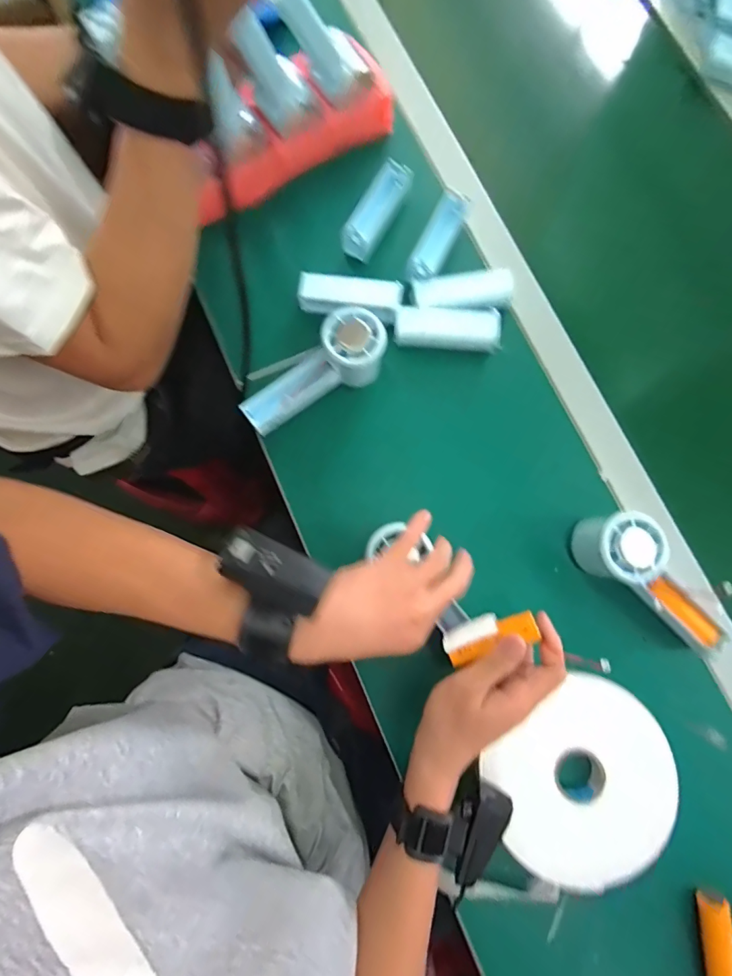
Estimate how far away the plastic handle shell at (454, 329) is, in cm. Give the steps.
Endpoints: (393, 326), (500, 332)
Physical span ≈ 10.8 cm
Apparent span = √((500 - 393)² + (332 - 326)²) = 107 px
Focal length ≈ 450 px
Depth = focal length × physical span / apparent span = 450 × 10.8 / 107 = 45.4 cm
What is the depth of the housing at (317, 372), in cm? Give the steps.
Endpoints: (379, 319), (263, 437)
Physical span ≈ 16.0 cm
Apparent span = √((379 - 263)² + (437 - 319)²) = 165 px
Depth = focal length × physical span / apparent span = 450 × 16.0 / 165 = 43.6 cm
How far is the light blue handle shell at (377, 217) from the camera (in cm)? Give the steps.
Endpoints: (404, 165), (348, 257)
Physical span ≈ 11.6 cm
Apparent span = √((404 - 348)² + (257 - 165)²) = 108 px
Depth = focal length × physical span / apparent span = 450 × 11.6 / 108 = 48.3 cm
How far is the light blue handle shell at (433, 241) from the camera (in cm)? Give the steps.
Endpoints: (458, 193), (410, 283)
Physical span ≈ 10.6 cm
Apparent span = √((458 - 410)² + (283 - 193)²) = 102 px
Depth = focal length × physical span / apparent span = 450 × 10.6 / 102 = 46.8 cm
